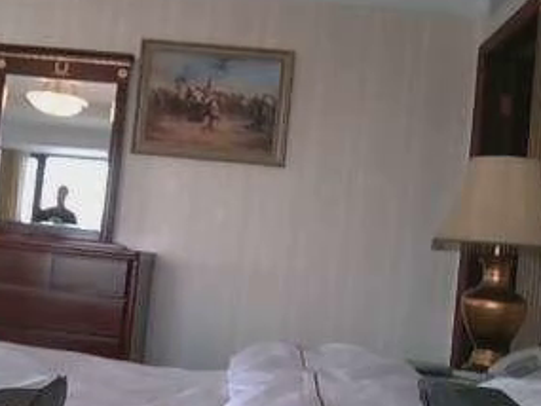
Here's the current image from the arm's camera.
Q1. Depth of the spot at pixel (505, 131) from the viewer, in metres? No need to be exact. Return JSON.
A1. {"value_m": 3.6}

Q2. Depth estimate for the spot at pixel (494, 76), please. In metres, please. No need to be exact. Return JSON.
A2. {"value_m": 3.7}

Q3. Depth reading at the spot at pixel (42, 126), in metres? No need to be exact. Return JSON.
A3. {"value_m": 3.7}

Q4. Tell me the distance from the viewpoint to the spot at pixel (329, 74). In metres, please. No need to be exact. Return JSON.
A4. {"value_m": 3.8}

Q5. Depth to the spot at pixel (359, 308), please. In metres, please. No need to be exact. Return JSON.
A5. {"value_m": 3.7}

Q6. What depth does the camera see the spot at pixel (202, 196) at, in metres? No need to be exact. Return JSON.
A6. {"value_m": 3.8}

